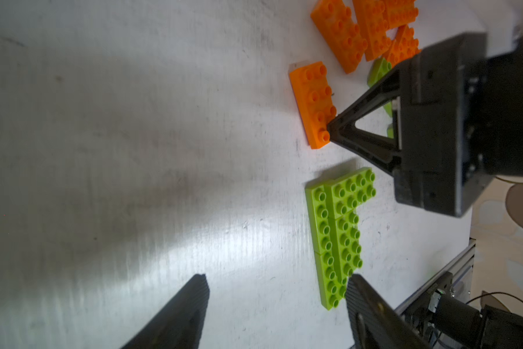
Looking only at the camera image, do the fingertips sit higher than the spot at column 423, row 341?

Yes.

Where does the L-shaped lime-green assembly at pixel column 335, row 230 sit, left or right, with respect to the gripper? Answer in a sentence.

To reach the L-shaped lime-green assembly at pixel column 335, row 230, the hand has to go right.

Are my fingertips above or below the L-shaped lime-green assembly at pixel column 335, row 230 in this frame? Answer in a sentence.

In the frame, the fingertips are below the L-shaped lime-green assembly at pixel column 335, row 230.

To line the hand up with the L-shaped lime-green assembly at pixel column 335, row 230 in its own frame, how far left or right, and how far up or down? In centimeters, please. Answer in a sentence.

The sideways and vertical offset from the gripper's axis to the L-shaped lime-green assembly at pixel column 335, row 230 is 5.5 cm right and 4.1 cm down.

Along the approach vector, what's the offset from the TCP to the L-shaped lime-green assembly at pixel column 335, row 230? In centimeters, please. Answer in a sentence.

Moving straight along its axis, the tool tip reaches the level of the L-shaped lime-green assembly at pixel column 335, row 230 after 8.1 cm.

